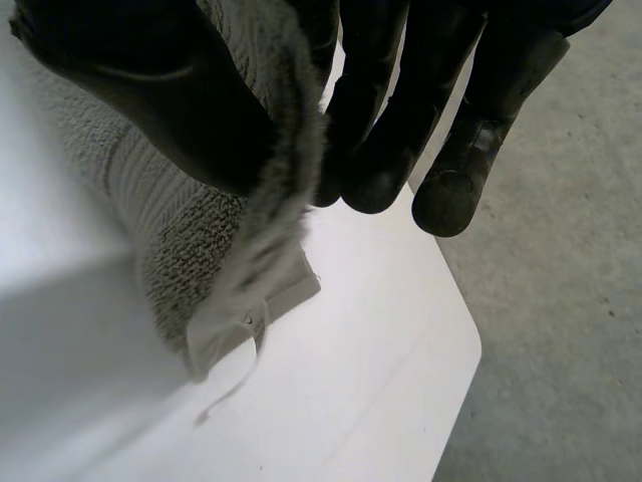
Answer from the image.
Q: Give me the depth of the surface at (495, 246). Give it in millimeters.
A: ~691 millimeters
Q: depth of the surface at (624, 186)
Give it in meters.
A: ~0.57 meters
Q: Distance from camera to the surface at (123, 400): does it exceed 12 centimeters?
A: yes
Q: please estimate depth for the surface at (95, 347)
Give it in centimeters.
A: ~25 centimeters
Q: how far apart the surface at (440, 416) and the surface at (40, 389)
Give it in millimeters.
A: ~473 millimeters
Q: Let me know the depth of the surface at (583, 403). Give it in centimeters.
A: ~67 centimeters
